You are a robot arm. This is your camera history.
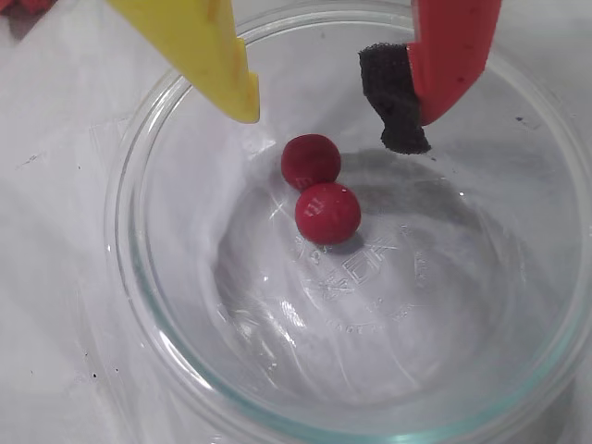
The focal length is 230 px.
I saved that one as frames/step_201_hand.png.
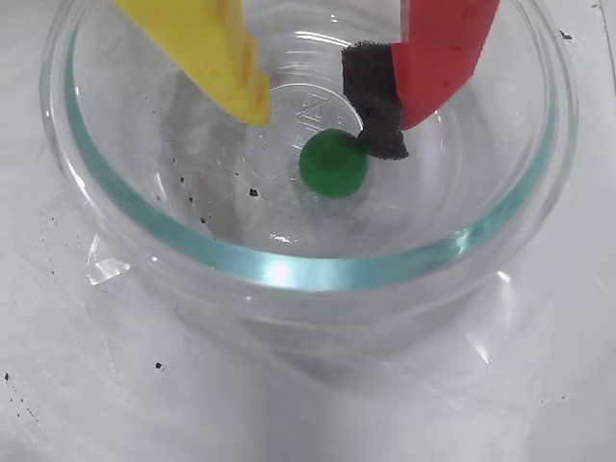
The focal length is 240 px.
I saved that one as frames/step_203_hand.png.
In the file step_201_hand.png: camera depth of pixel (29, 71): 0.154m
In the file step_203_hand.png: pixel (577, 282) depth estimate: 0.107m
